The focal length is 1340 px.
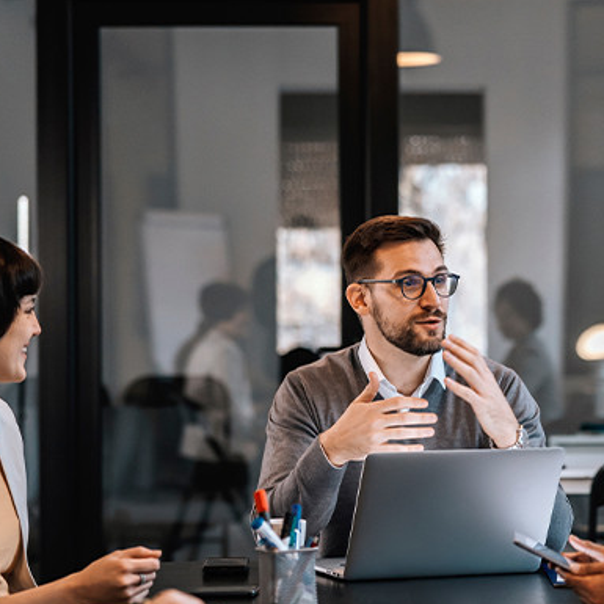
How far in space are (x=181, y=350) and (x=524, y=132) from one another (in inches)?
51.7

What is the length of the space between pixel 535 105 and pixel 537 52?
6.8 inches

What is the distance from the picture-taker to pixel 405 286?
3066 millimetres

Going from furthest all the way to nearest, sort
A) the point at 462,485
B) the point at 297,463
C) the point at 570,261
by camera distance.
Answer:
the point at 570,261 → the point at 297,463 → the point at 462,485

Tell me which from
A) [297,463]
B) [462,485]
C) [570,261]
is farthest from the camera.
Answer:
[570,261]

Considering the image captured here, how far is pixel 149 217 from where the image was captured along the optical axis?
4362 mm

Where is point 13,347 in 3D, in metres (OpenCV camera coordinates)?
(-0.52, 0.08, 2.45)

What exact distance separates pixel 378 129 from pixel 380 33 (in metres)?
0.30

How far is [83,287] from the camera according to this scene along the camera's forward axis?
4324 millimetres

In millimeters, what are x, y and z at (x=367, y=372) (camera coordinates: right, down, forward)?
(151, 162, 3075)

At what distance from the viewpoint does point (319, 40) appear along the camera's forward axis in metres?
4.28

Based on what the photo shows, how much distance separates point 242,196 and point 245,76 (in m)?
0.39

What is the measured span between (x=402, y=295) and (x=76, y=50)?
1.76m

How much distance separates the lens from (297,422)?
2.97 m

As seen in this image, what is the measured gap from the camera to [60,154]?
4257 millimetres

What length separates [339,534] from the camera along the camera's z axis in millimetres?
2798

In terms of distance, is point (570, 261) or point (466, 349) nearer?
point (466, 349)

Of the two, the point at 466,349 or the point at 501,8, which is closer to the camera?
the point at 466,349

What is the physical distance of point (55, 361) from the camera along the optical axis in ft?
14.0

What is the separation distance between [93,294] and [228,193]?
1.77 feet

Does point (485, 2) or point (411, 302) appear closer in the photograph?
point (411, 302)

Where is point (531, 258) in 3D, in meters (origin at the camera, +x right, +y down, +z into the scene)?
(0.73, -0.14, 4.26)

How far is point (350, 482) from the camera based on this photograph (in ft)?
9.33
